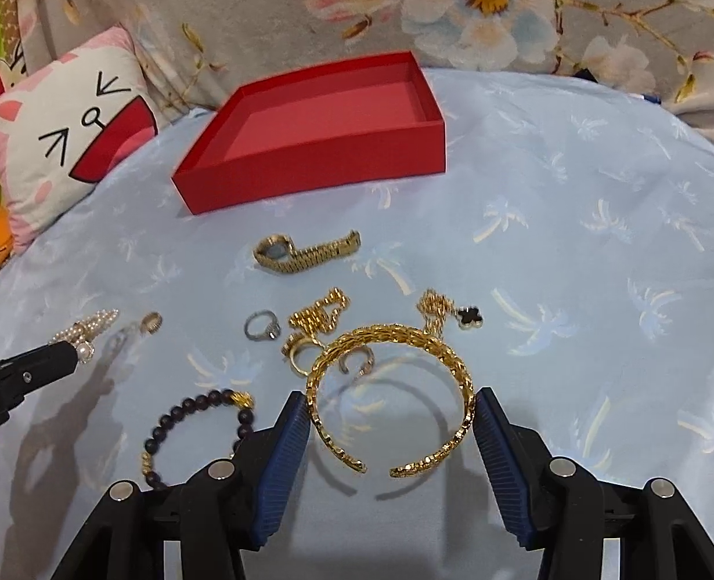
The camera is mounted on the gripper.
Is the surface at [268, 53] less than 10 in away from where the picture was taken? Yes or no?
No.
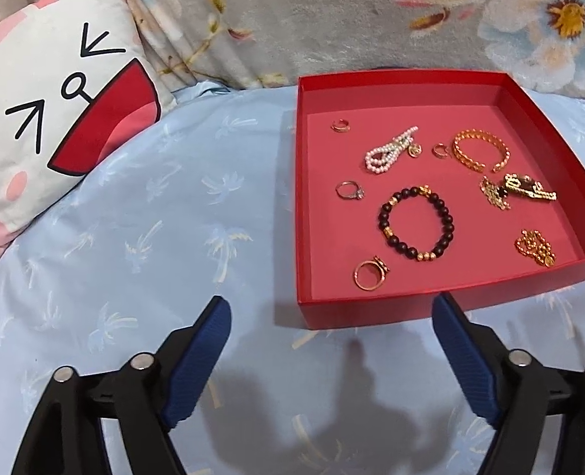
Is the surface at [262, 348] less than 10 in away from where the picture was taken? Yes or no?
Yes.
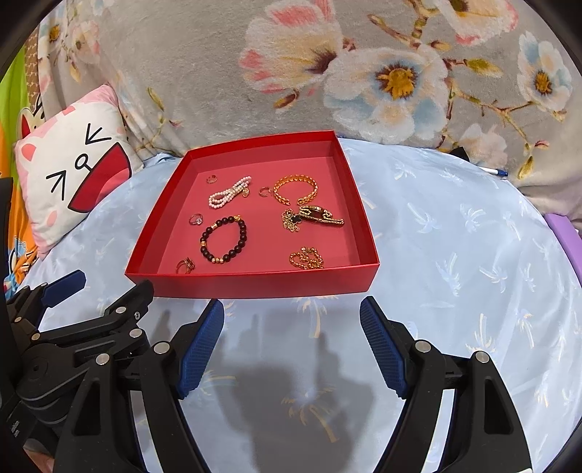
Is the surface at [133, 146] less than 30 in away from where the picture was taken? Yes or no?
Yes.
